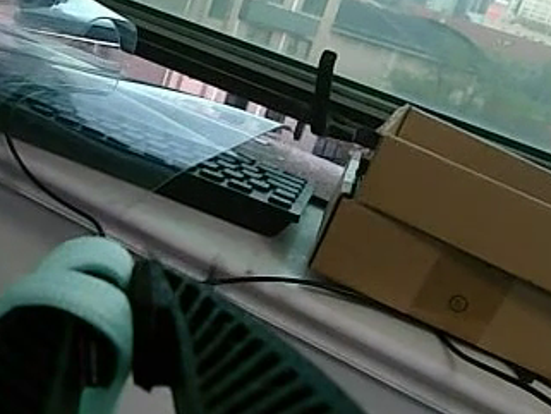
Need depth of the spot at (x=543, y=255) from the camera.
Approx. 0.404 m.
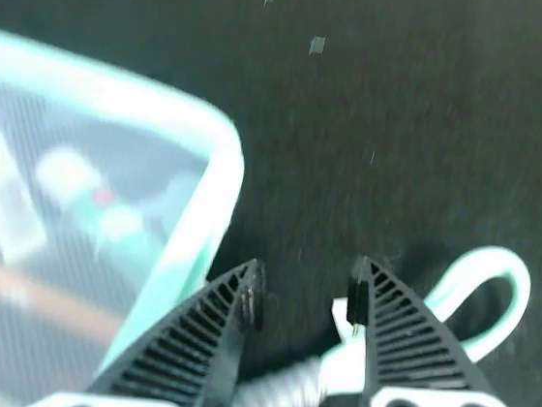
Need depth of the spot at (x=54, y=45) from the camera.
Approx. 0.244 m.
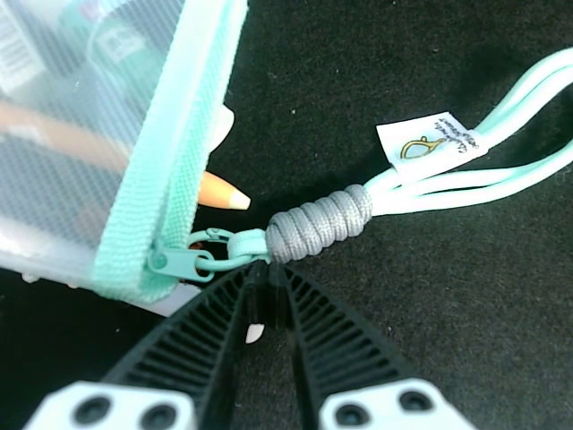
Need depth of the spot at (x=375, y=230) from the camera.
Approx. 0.168 m.
